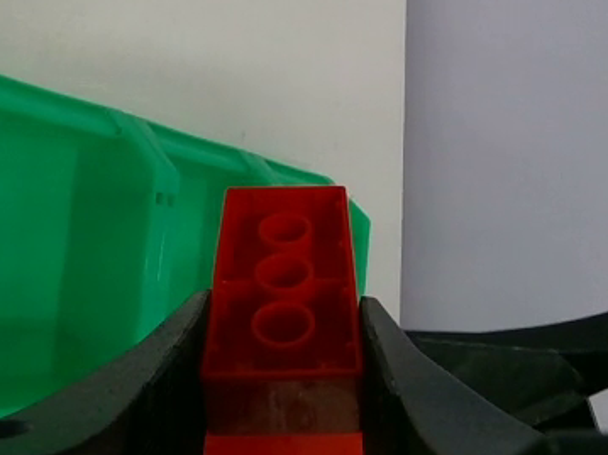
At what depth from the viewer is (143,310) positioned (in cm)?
37.8

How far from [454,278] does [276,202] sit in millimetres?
683

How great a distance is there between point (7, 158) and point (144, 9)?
0.151 meters

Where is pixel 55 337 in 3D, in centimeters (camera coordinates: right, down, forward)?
(-15.7, 6.9, 41.8)

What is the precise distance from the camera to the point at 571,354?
21.2 centimetres

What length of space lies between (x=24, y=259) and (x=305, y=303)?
0.313 m

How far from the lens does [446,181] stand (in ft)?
2.659

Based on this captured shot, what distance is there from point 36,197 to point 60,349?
0.314 feet

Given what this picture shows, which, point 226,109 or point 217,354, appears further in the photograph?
point 226,109

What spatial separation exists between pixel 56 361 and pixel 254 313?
1.053ft

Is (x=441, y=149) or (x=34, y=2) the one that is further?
(x=441, y=149)

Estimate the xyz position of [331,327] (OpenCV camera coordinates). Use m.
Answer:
(0.005, 0.020, 0.131)

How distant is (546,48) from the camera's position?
723 mm

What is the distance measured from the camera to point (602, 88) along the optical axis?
2.280ft

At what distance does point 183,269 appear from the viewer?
1.670 feet

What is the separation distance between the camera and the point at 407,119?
828mm

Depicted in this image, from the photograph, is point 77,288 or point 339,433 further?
point 77,288

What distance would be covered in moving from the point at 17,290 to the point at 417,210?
1.781 ft

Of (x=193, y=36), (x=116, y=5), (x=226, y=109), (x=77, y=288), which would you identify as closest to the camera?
(x=77, y=288)

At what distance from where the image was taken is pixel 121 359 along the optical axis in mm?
102

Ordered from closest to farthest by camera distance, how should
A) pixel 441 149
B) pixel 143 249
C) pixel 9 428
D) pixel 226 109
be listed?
pixel 9 428
pixel 143 249
pixel 226 109
pixel 441 149

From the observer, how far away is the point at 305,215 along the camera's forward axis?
0.163 m

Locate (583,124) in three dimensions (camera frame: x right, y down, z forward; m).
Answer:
(0.303, -0.112, 0.710)
